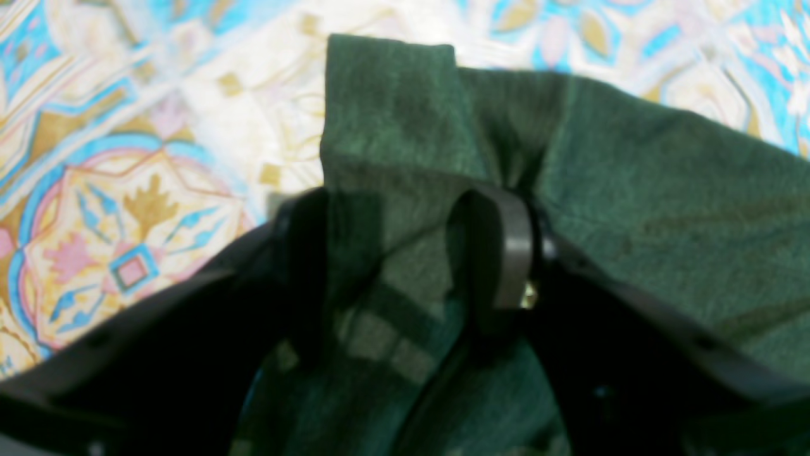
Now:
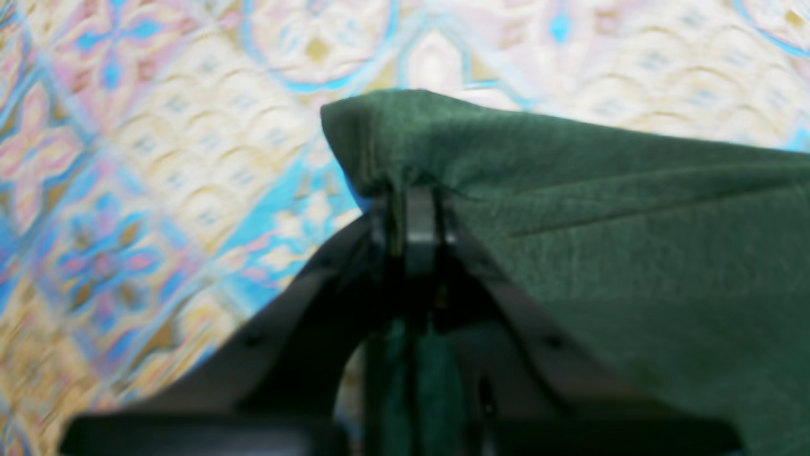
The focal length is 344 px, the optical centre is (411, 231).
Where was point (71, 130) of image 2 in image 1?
out of view
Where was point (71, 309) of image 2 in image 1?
out of view
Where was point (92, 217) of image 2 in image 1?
out of view
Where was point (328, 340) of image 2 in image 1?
on the gripper
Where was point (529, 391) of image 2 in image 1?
on the gripper
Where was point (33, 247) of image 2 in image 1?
out of view
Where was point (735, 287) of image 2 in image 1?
out of view
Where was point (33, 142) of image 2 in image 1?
out of view
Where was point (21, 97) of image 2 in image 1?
out of view
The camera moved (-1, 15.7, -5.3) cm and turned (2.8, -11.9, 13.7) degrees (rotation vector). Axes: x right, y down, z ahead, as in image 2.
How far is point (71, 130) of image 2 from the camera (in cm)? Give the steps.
Match in image 1: out of view, so can't triangulate
Estimated depth: about 20.3 cm
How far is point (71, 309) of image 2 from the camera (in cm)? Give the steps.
Match in image 1: out of view, so can't triangulate
Estimated depth: about 20.2 cm
